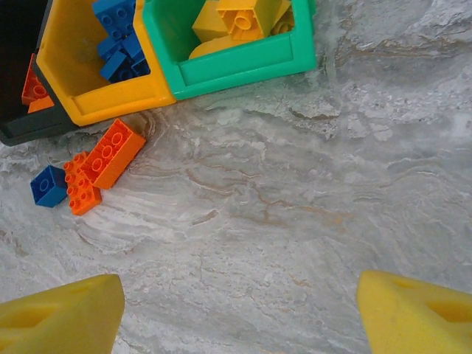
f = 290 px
Input: gripper to the yellow-orange bin at (x=111, y=103) move?? left right up down fwd back
[A] right 4.7 inches / up 0.8 inches / forward 8.1 inches
[B] left 4.7 inches / up 0.8 inches / forward 8.1 inches
Output: [B] left 4.7 inches / up 0.8 inches / forward 8.1 inches
Input: hmm, the black bin at (x=29, y=129)... left of my hand or right?
[A] right
[B] left
Output: [B] left
Input: tcp to the black bin at (x=29, y=129) along the approach axis, how far
[A] 20.7 inches
[B] 9.6 inches
Output: [B] 9.6 inches
